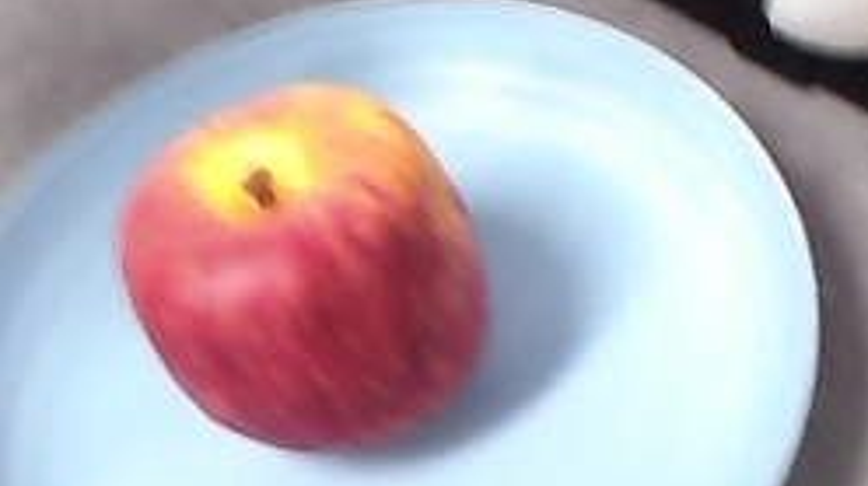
How wide is the apple, so I know how far to open the claw?
=> 0.066 m
What's the camera's distance to the apple?
=> 0.292 m
